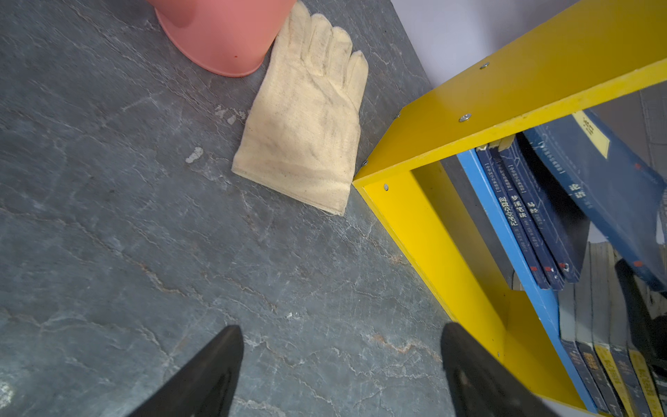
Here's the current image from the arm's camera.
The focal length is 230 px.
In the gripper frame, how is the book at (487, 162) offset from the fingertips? Right by 13.6 centimetres / up by 2.6 centimetres / forward by 13.9 centimetres
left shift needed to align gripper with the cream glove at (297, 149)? Yep
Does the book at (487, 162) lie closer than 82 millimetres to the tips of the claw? Nope
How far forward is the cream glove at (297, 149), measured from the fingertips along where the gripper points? 19.5 centimetres
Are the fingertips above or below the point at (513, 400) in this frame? Above
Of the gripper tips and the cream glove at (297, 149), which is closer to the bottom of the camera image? The gripper tips
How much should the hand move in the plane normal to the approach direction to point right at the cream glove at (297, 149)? Left by 4.1 centimetres / up by 2.3 centimetres
